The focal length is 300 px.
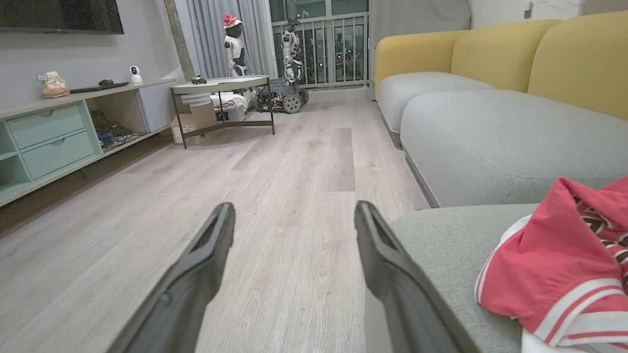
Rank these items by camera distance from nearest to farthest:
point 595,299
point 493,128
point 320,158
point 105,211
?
1. point 595,299
2. point 493,128
3. point 105,211
4. point 320,158

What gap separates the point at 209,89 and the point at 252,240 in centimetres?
153.0

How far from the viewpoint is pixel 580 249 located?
27.8 centimetres

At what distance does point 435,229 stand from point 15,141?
1.69 m

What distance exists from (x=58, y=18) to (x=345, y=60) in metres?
3.02

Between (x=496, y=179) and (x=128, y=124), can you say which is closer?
(x=496, y=179)

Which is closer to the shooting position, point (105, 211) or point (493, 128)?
point (493, 128)

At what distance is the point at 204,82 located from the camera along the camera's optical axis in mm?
2398

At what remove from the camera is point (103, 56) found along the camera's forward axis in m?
2.10

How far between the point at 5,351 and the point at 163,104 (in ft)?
6.21

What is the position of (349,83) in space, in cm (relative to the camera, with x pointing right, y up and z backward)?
(46.6, 122.8, -398.2)

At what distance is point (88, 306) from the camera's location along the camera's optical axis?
0.83 meters

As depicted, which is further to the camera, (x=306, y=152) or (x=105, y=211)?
(x=306, y=152)

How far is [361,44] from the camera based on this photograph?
12.413ft

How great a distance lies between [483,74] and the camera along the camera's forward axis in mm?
2027

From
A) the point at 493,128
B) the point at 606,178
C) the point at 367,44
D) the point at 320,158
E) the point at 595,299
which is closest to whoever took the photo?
the point at 595,299

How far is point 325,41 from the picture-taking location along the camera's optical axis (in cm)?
384.0

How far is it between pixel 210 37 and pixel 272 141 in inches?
81.76

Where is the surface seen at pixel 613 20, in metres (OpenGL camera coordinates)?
(1.078, 0.560, -1.086)

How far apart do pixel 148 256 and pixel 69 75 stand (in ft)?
5.23

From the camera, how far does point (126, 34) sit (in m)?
2.33

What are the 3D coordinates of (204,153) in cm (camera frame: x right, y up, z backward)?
(-79.9, 16.7, -214.5)

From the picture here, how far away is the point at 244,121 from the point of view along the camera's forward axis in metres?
2.60
